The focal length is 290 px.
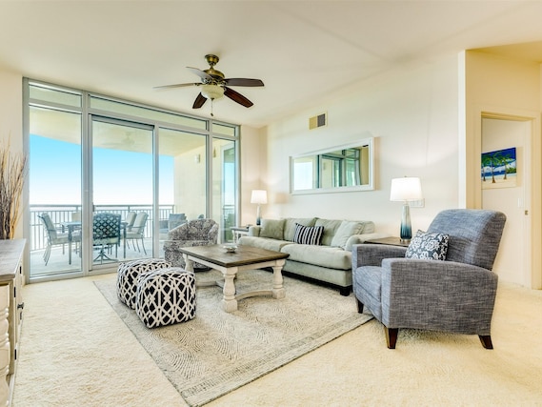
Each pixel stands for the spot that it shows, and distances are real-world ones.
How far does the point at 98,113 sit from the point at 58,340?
10.8ft

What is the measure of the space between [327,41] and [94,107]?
341cm

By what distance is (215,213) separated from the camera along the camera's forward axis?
5623mm

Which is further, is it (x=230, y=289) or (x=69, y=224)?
(x=69, y=224)

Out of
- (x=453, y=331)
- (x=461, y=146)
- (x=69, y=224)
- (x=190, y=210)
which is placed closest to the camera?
(x=453, y=331)

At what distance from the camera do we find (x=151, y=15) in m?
2.48

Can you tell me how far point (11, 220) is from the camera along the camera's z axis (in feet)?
11.0

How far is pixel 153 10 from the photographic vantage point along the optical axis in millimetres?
2399

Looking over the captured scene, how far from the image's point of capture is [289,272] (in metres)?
3.87

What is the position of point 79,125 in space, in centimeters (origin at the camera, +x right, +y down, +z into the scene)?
(-281, -114, 407)

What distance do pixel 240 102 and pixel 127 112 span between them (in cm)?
220

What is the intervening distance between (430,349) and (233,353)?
135 cm

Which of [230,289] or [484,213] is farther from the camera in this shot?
[230,289]

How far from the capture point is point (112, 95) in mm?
4237

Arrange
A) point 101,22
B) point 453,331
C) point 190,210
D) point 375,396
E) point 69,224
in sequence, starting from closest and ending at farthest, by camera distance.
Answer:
point 375,396 < point 453,331 < point 101,22 < point 69,224 < point 190,210

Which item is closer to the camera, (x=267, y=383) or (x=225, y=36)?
(x=267, y=383)

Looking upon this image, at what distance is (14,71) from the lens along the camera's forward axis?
338 centimetres

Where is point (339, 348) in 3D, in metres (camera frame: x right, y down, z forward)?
(0.48, 1.01, 2.04)

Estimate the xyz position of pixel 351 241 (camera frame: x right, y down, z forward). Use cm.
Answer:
(92, 44, 333)

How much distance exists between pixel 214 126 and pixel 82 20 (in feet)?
10.4

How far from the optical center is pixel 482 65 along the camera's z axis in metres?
3.31

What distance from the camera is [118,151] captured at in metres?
4.48

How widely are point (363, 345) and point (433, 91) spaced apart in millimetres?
3049
